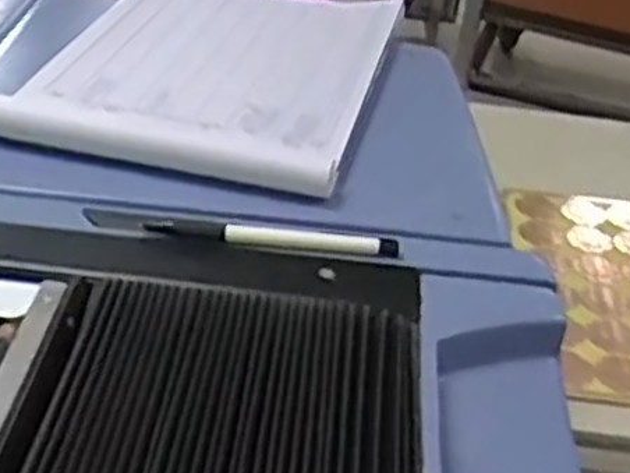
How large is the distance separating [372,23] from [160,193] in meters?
0.269

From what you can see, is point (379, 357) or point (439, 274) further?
point (439, 274)

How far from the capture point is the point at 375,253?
1.714 feet

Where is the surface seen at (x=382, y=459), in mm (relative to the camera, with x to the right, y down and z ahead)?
(28, 94, 409)

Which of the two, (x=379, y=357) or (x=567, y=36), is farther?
(x=567, y=36)

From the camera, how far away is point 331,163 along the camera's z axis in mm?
558

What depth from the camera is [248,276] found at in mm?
509

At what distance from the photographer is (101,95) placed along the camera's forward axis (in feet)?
2.068

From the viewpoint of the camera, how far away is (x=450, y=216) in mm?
579

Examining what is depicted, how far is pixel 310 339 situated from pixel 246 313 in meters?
0.036

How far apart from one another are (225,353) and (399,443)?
0.091 meters

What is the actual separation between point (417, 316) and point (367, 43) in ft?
0.946

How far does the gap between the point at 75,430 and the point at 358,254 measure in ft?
0.598

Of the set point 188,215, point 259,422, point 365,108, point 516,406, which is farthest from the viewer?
point 365,108

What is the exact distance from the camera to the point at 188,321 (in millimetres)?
469

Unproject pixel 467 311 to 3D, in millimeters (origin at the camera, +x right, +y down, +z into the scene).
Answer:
(77, 38, 493)

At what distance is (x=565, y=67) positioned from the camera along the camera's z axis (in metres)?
2.613

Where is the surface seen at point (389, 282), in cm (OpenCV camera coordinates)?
(3.9, 2.4, 51.3)

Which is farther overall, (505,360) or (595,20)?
(595,20)

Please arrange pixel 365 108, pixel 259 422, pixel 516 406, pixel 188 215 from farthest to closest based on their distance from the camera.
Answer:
pixel 365 108 > pixel 188 215 > pixel 516 406 > pixel 259 422

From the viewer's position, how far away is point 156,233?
524mm

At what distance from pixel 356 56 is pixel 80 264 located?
0.285 m

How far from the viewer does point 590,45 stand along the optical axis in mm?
2391
